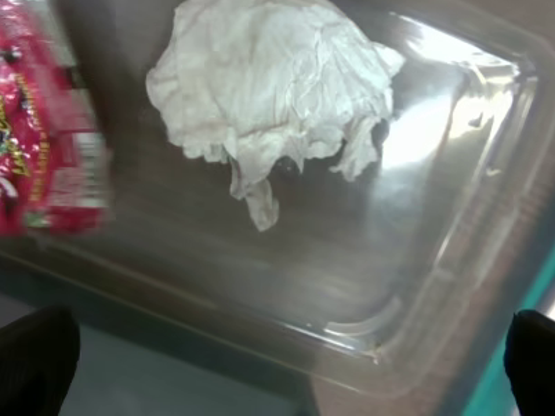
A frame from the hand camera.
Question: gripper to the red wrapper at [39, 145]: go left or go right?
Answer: left

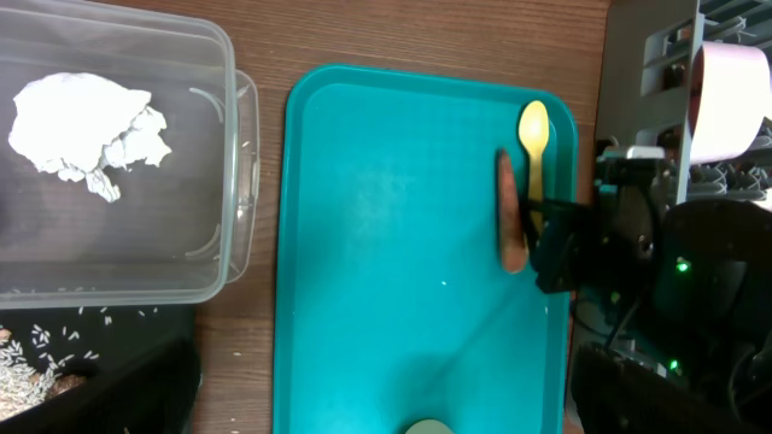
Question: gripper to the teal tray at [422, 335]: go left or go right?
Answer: right

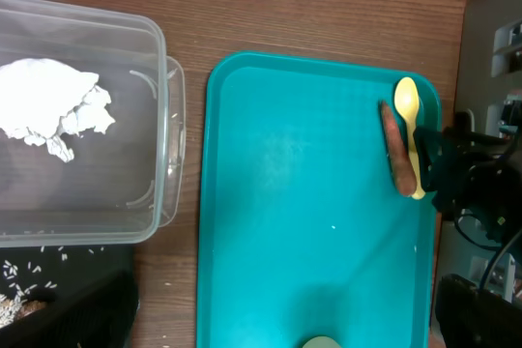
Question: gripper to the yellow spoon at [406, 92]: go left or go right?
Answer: right

